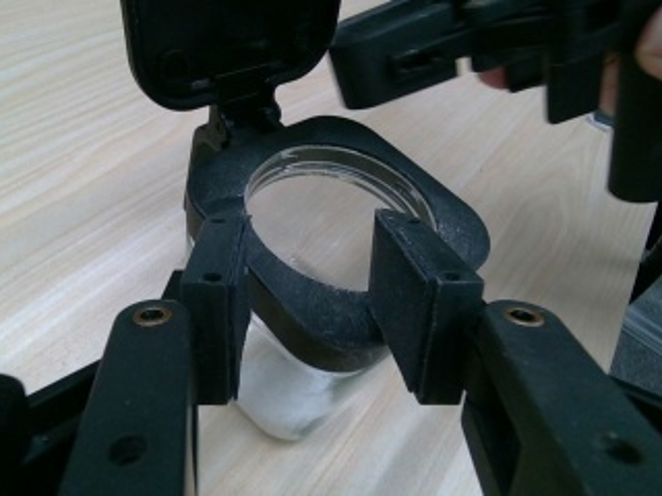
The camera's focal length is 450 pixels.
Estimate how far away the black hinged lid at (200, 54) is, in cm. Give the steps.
True size ≈ 5.9 cm
Edge pixels: (129, 54), (321, 54)
Apparent size = 321 − 129 = 192 px
Distance = focal length × true size ÷ apparent size = 450 × 5.9 ÷ 192 = 13.8 cm
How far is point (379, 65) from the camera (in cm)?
13.7
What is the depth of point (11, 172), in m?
0.223
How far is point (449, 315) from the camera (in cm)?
7.8
